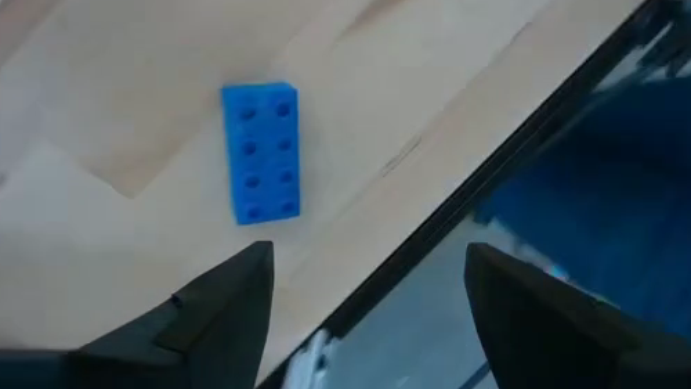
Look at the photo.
Prompt: What's the range from the camera to the point at (x=96, y=75)?
Response: approx. 0.185 m

Prompt: What's the depth of the point at (x=79, y=220) in this frame?
Response: approx. 0.207 m

Prompt: Taking depth into account, what's the distance between the point at (x=158, y=25) and the point at (x=166, y=245)?
Response: approx. 0.107 m

Prompt: Ranking the point at (x=158, y=25) and the point at (x=166, y=245) by distance from the camera, which comes out farther?
Response: the point at (x=166, y=245)

Prompt: How distant is the point at (x=340, y=126) from the point at (x=96, y=75)?
Response: approx. 0.117 m

Prompt: How far do you reckon the point at (x=79, y=220) is from the point at (x=83, y=319)?
Response: approx. 0.056 m

Prompt: Guess how far the point at (x=409, y=74) is from the lens.
Response: approx. 0.240 m

